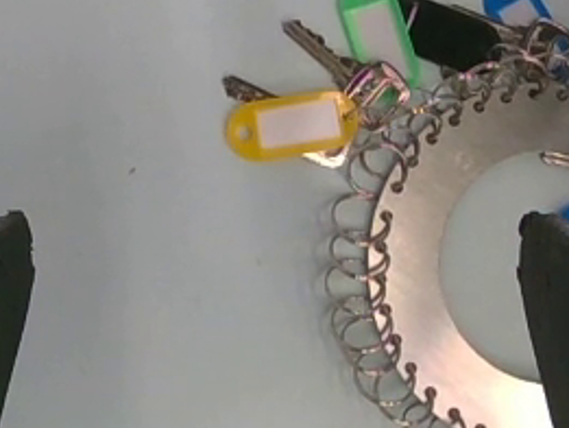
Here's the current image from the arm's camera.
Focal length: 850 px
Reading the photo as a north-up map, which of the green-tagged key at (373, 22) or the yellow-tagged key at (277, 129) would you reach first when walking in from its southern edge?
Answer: the yellow-tagged key
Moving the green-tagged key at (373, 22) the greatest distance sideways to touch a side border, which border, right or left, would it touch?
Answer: left
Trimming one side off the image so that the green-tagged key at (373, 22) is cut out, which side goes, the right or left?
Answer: right
